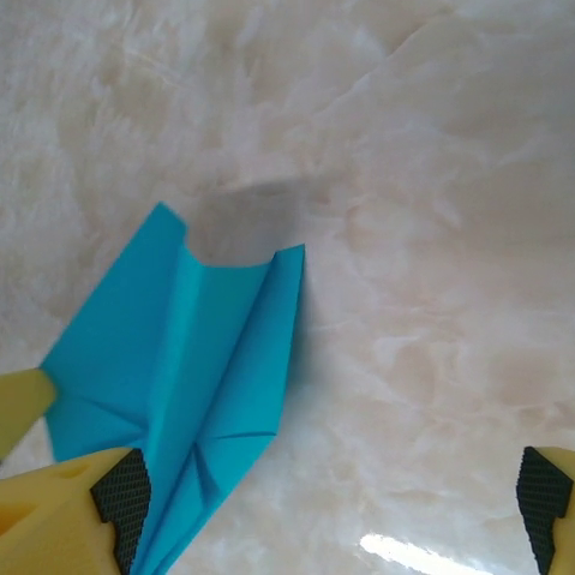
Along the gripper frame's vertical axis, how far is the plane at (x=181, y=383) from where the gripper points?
Down: 2.4in.
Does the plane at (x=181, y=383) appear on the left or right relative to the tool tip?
Left.
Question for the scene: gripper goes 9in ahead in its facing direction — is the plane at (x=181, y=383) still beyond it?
No.
